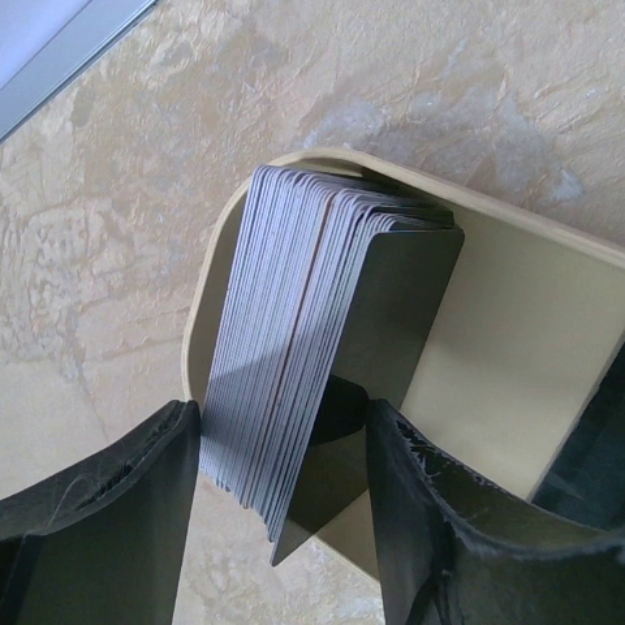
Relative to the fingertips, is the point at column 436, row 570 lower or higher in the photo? Lower.
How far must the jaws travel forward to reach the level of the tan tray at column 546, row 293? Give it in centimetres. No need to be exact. 3
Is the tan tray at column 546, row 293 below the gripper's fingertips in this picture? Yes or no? No.
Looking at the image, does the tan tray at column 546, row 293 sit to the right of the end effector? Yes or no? Yes.
